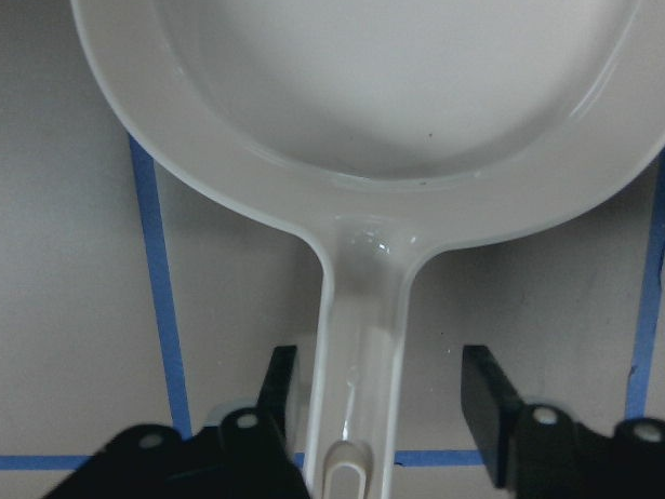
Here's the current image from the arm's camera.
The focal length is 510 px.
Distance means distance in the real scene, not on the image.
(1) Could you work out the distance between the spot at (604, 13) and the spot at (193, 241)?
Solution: Best guess: 20.6 cm.
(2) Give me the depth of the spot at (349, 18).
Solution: About 20.9 cm.
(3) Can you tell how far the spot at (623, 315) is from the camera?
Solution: About 24.6 cm.
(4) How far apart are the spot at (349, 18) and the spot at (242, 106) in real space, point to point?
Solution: It's about 5.8 cm.
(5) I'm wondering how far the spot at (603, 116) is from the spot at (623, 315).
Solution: The distance is about 10.3 cm.
